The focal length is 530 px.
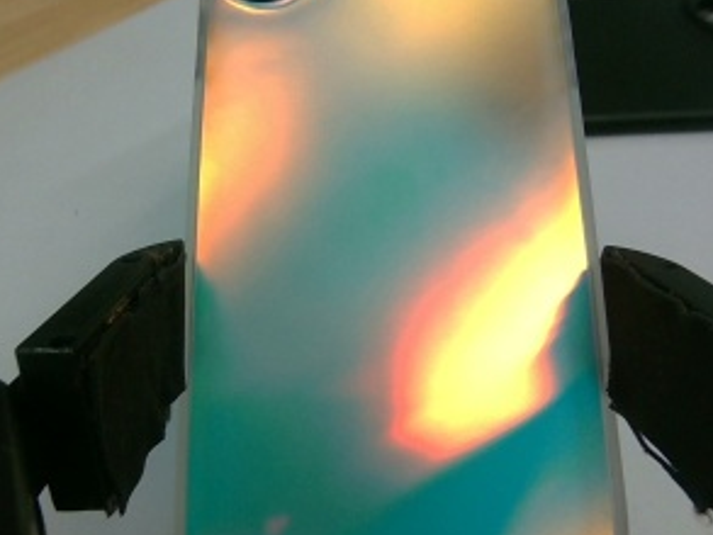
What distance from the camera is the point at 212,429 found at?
0.09 metres

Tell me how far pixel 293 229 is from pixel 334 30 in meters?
0.04

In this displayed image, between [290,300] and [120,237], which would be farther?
[120,237]

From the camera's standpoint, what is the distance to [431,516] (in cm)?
8.2

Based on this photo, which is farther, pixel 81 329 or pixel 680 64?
pixel 680 64

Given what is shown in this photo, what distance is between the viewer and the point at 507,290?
87 millimetres

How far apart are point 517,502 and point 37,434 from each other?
68mm

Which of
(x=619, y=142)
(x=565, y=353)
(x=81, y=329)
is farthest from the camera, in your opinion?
(x=619, y=142)

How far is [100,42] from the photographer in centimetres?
24.9

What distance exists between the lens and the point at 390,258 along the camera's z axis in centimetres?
8.8

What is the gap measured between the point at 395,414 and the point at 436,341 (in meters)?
0.01

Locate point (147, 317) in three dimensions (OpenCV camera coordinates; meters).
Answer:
(-0.030, 0.007, 0.076)

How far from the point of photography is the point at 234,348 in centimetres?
8.7

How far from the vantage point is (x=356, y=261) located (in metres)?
0.09

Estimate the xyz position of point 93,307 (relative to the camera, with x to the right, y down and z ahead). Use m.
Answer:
(-0.036, 0.005, 0.070)

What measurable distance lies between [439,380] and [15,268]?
18.4cm

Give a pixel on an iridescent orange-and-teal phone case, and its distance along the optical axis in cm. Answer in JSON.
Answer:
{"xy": [385, 268], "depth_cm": 8.8}

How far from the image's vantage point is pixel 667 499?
17.0cm
